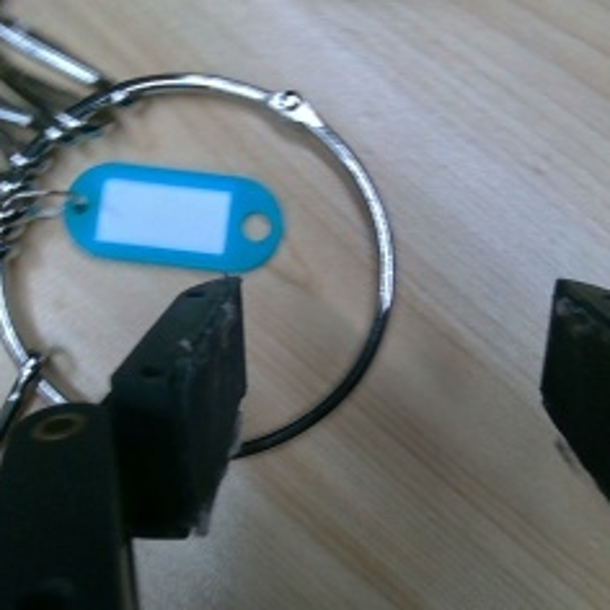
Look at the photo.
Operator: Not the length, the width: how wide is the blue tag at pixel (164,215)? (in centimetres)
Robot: 2.2 centimetres
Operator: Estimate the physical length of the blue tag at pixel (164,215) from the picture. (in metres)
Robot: 0.047 metres
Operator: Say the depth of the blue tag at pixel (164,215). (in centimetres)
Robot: 12.7 centimetres
